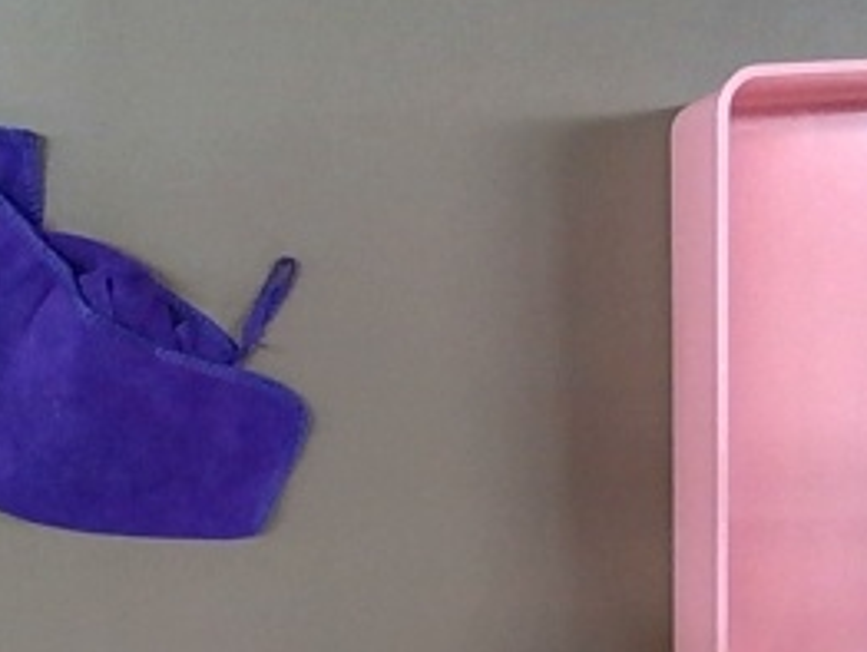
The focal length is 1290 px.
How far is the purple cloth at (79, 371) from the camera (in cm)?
56.7
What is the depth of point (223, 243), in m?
0.56
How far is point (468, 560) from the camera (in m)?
0.60
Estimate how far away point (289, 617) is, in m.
0.60
